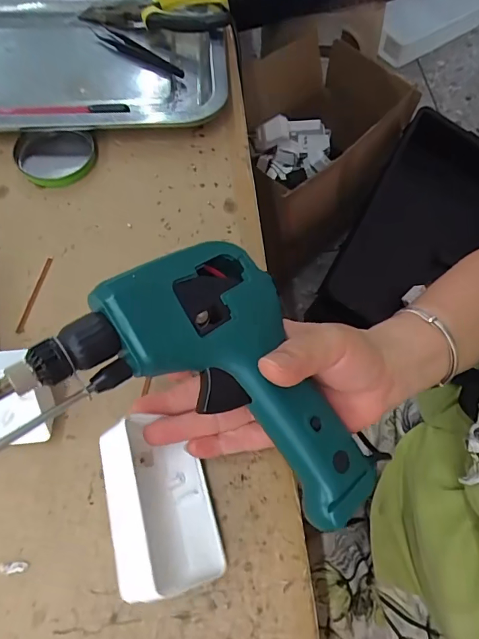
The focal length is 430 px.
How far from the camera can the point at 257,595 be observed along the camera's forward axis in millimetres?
247

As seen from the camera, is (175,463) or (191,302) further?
(175,463)

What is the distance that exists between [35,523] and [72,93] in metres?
0.36

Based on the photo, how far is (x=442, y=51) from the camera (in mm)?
1771

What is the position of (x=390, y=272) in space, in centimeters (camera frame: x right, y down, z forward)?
(36.6, -11.3, 105.1)

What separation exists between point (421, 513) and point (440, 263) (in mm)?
879

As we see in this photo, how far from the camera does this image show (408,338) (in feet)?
0.91

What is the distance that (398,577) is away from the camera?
0.37m

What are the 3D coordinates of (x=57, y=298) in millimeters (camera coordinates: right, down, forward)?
(-136, -16, 323)

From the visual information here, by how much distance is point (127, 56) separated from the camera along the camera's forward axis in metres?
0.43

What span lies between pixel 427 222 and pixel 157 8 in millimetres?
777

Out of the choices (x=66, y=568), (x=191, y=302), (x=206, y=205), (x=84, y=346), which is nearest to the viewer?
(x=84, y=346)

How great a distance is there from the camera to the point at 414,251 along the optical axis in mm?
1042

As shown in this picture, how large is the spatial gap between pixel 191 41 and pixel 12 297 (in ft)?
1.01

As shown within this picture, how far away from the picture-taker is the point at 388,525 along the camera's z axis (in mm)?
381

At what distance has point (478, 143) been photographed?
95.8cm

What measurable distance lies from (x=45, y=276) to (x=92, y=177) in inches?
3.88

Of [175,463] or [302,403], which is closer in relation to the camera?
[302,403]

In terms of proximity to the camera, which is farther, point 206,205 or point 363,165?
point 363,165

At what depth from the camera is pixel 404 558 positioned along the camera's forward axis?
0.37 meters

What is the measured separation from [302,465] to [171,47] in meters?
0.43

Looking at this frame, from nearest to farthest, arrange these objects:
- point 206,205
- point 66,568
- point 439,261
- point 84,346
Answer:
point 84,346
point 66,568
point 206,205
point 439,261

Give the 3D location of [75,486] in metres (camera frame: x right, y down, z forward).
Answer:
(-0.101, 0.103, 0.267)
